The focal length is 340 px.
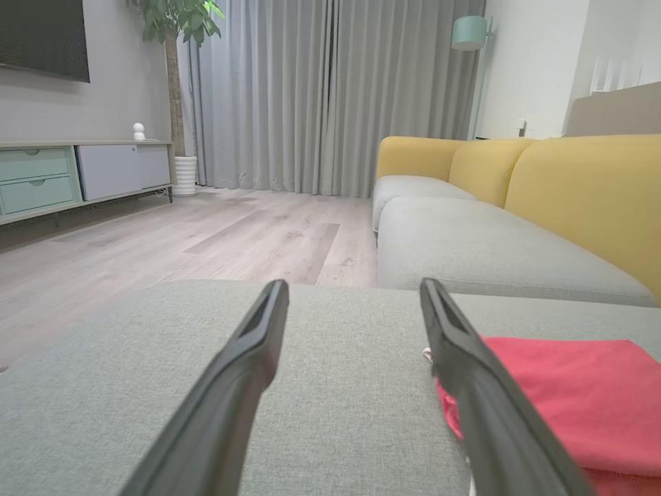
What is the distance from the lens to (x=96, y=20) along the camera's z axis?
94.49 inches

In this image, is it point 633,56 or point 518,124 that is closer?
point 633,56

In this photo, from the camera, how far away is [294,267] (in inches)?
62.84

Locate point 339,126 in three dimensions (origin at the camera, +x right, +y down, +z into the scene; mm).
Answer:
(95, -1281, 3599)

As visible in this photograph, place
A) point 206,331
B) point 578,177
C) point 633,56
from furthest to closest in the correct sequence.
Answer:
point 633,56, point 578,177, point 206,331

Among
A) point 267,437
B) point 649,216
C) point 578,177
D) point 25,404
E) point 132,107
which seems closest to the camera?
point 267,437

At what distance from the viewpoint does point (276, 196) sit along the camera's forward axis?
3441 mm

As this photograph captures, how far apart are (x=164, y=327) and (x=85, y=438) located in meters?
0.150

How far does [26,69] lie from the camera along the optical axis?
1.852 metres

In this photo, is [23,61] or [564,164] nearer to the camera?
[564,164]

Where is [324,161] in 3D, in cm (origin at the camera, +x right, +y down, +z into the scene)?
(-5.9, -93.8, 371.0)

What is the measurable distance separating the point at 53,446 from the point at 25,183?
1971 mm

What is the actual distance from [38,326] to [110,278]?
378mm

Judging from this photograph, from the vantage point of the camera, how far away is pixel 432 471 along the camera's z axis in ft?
0.684

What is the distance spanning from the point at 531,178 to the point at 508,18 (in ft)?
6.627

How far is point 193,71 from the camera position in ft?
11.836

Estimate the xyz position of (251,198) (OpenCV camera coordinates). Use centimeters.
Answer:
(-74.7, -46.8, 328.4)

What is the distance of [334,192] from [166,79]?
1.912 meters

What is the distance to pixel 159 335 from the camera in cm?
36.2

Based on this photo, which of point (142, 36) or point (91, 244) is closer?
point (91, 244)

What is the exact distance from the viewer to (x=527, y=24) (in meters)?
2.203

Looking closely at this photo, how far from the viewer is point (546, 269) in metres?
0.679

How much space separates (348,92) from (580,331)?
3.563 meters
